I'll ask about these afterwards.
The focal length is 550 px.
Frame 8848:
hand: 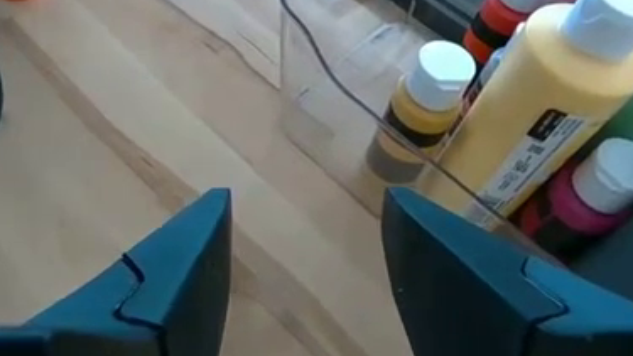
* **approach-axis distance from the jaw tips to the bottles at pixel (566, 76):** 10 centimetres
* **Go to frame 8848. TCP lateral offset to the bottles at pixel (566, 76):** Right by 10 centimetres
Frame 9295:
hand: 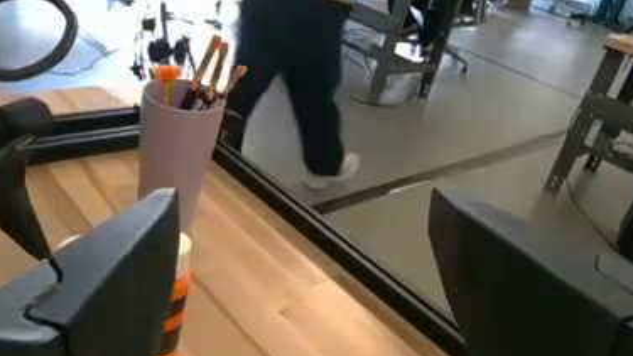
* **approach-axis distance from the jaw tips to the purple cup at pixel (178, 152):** 36 centimetres
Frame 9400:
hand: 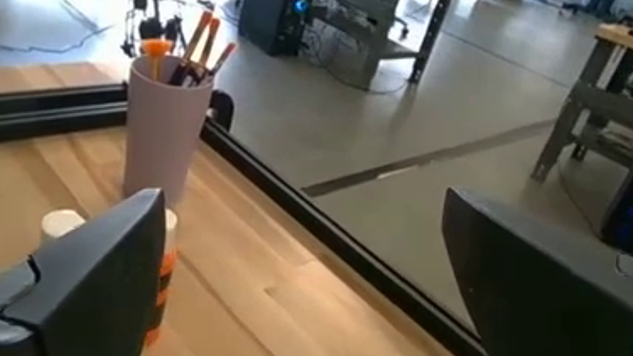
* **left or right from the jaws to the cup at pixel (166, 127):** Left
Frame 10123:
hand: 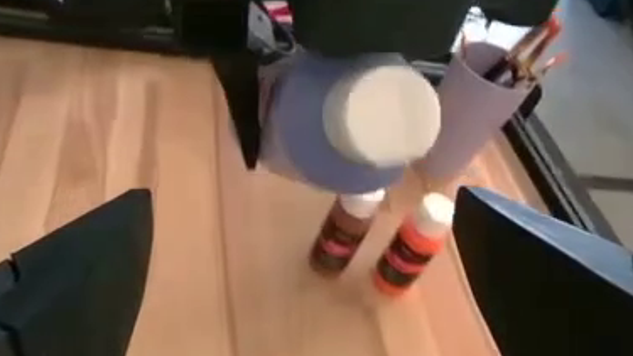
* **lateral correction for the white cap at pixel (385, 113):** Right
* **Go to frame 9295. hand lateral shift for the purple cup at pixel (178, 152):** Left by 9 centimetres
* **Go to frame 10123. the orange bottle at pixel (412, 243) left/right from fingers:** Right by 10 centimetres
